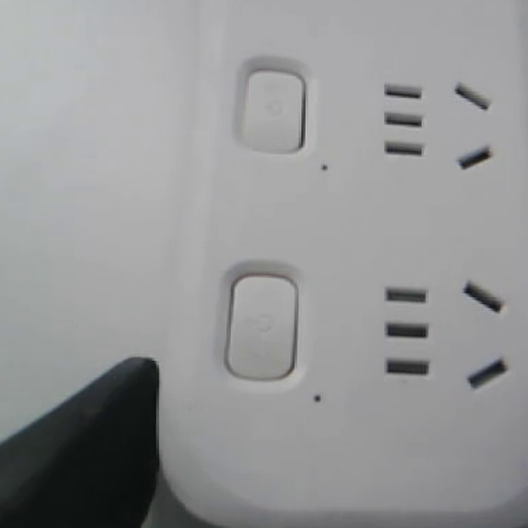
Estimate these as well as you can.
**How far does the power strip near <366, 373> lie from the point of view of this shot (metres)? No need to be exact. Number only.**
0.12

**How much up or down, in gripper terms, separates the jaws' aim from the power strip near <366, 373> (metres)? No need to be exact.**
0.01 up

